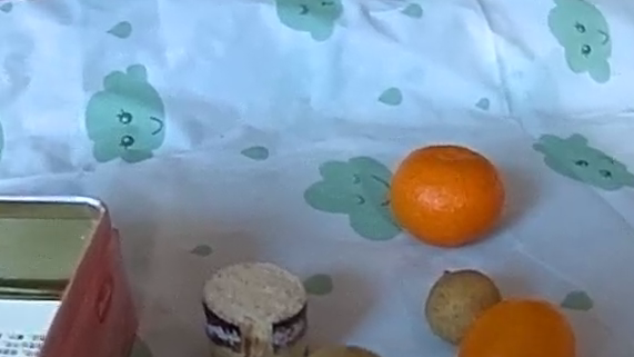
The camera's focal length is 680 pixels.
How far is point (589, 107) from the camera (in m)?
0.400
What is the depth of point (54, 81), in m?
0.346
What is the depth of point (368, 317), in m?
0.240
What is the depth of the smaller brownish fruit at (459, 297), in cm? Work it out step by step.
Physical size ~ 2.6 cm
Edges: (431, 329), (483, 273)
Size in the image = sqrt((483 - 431)**2 + (329 - 273)**2) = 76 px
Distance from the camera = focal length * physical size / size in the image = 680 * 2.6 / 76 = 23.3 cm
